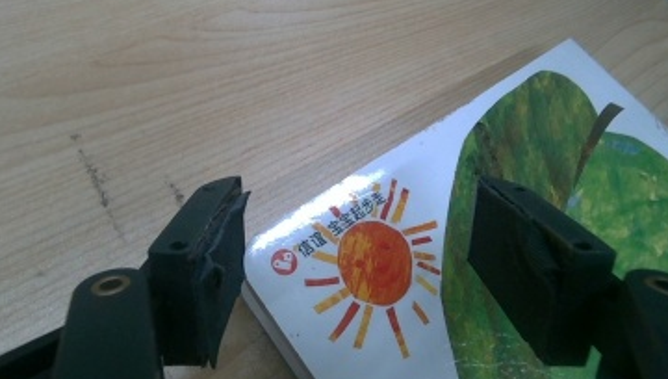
Do you think the spot at pixel x=568, y=17 or the orange sun located at x=377, y=266 is closer to the camera?
[A] the orange sun located at x=377, y=266
[B] the spot at pixel x=568, y=17
A
Which is farther away in this picture, the spot at pixel x=266, y=344 or the spot at pixel x=333, y=169?
[A] the spot at pixel x=266, y=344
[B] the spot at pixel x=333, y=169
B
Depth reading at the spot at pixel x=639, y=99?
[A] 0.390 m
[B] 0.209 m
B
Find the distance between the spot at pixel x=333, y=326 and the camera.
[A] 0.098 m
[B] 0.182 m
A
The spot at pixel x=134, y=300 vs the spot at pixel x=661, y=261, which is nearer the lens?
[A] the spot at pixel x=661, y=261
[B] the spot at pixel x=134, y=300
B
